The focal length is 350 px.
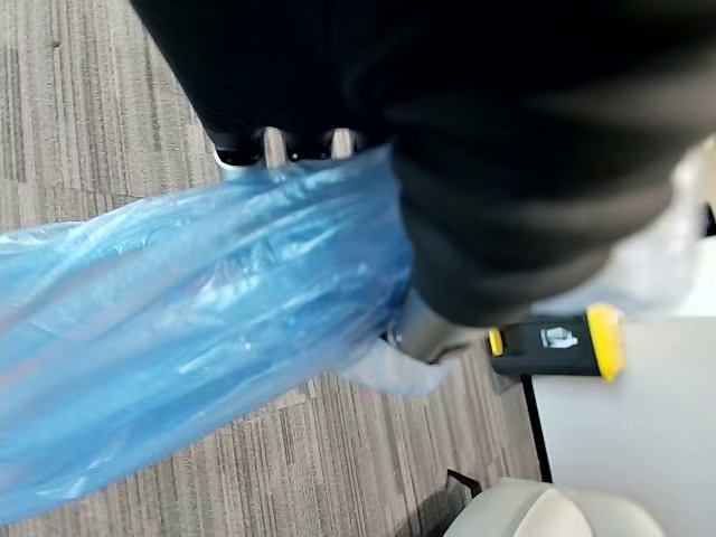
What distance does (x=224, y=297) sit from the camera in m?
0.11

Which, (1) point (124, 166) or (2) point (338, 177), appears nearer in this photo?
(2) point (338, 177)

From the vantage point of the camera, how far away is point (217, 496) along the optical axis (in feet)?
2.01

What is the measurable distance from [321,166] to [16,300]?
0.09m

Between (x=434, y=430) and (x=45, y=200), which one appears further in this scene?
(x=434, y=430)

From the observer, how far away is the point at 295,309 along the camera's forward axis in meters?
0.11

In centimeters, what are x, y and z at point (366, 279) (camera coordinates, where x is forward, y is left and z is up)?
(11.1, 0.0, 0.3)

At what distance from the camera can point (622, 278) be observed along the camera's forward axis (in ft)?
0.39

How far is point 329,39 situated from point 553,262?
0.06 m

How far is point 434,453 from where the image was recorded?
41.44 inches

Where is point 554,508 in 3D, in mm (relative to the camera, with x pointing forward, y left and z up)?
(780, -418, -488)

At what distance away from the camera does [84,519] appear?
1.576 feet

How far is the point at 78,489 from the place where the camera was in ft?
0.35

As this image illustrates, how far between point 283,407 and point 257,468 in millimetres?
117

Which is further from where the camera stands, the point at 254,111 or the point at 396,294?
the point at 396,294

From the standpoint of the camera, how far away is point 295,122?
0.09 meters

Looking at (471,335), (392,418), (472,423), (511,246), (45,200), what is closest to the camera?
(511,246)

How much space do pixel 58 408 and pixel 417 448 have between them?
1024 millimetres

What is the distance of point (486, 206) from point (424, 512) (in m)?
1.14

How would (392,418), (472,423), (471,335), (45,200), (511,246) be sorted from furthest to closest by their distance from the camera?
(472,423) > (392,418) > (45,200) > (471,335) > (511,246)

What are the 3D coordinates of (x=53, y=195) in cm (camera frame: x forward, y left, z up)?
(49.8, 44.8, 13.5)

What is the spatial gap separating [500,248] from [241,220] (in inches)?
3.14

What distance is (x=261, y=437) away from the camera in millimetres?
684
